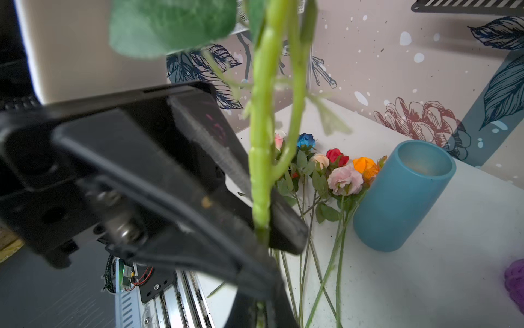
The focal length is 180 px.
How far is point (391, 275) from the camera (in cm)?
35.1
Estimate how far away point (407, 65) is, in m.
0.526
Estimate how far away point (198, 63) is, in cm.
59.3
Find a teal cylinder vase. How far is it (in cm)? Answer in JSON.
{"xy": [401, 212], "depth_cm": 28.5}
